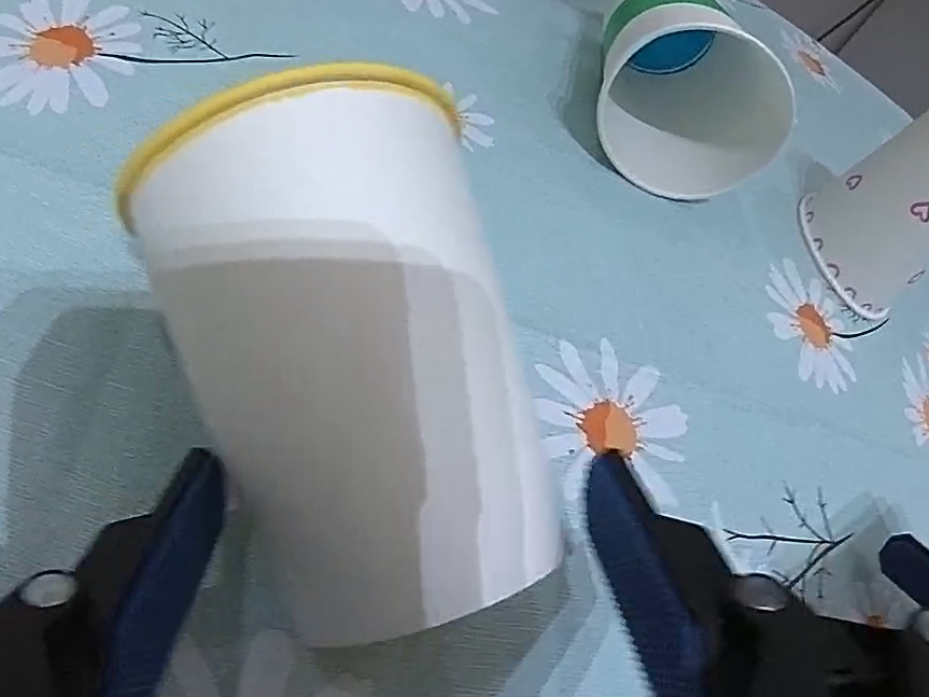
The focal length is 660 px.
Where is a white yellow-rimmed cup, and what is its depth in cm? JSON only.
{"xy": [304, 219], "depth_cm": 9.8}
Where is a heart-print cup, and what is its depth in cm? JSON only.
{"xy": [914, 199], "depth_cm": 21.8}
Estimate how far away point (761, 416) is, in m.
0.201
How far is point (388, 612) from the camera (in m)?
0.101
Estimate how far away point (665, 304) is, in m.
0.211
